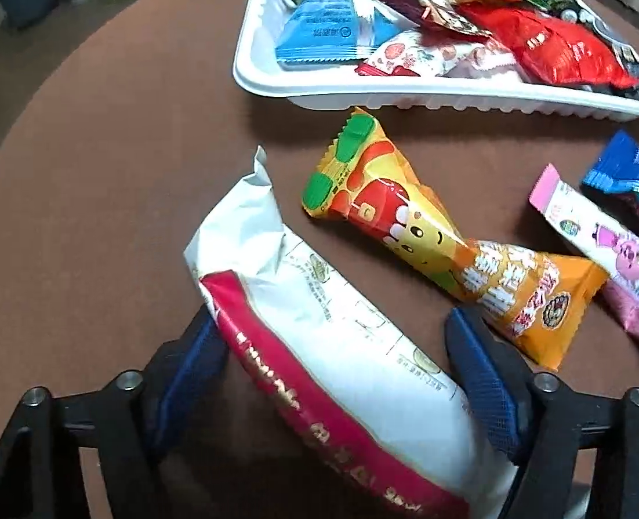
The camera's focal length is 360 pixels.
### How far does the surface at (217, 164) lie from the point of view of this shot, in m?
Its depth is about 0.158 m.

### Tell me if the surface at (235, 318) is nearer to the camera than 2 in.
no

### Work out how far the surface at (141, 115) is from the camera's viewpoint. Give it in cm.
Depth: 17.7 cm.

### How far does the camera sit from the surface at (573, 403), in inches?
I'd estimate 2.5 in.

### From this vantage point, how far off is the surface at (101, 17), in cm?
Depth: 116.4 cm.

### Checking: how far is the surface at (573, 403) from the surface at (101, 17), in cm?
Approximately 192.1 cm.

